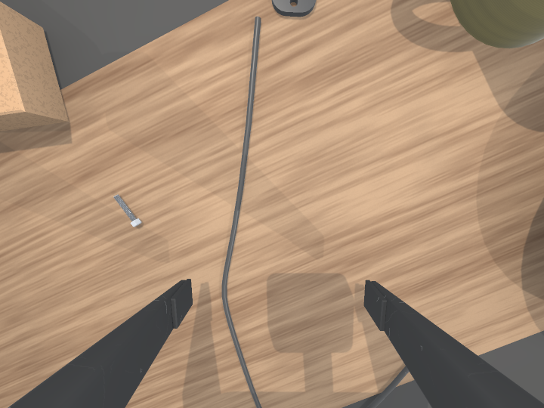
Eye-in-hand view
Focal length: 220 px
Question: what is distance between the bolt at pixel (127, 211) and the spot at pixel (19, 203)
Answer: About 6.4 centimetres

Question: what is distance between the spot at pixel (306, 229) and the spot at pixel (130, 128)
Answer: About 11.4 centimetres

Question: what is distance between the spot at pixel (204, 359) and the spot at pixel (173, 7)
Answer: About 20.5 centimetres

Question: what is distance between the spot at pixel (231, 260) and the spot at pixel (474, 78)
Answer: About 16.8 centimetres

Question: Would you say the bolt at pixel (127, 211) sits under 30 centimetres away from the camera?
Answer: Yes

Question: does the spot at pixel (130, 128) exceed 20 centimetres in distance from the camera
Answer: No

